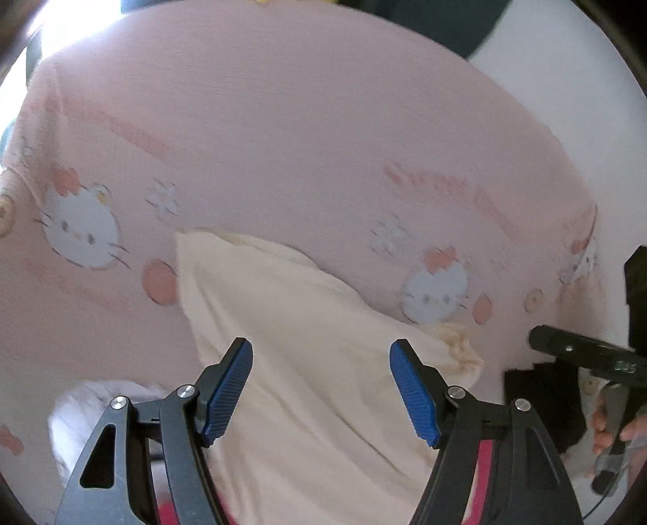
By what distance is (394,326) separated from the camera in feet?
1.008

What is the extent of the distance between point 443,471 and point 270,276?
10.81 inches

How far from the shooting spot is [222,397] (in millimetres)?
73

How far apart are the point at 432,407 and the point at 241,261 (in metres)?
0.270

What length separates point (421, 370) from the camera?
0.280ft

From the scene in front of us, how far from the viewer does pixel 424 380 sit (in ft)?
0.261

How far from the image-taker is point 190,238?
11.24 inches

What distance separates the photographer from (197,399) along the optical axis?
6.7 cm

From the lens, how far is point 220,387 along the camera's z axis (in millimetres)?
75

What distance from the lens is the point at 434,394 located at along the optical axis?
7.1 cm

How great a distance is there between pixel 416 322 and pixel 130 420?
390 millimetres

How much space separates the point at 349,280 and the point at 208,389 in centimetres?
29.8

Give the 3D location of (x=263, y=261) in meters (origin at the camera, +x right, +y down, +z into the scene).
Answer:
(-0.070, -0.015, 0.295)

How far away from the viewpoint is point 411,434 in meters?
0.237

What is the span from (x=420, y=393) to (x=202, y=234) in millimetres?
296

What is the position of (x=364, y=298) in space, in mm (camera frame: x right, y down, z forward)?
(64, 36, 360)

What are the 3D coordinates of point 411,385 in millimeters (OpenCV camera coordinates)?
(35, 43, 85)
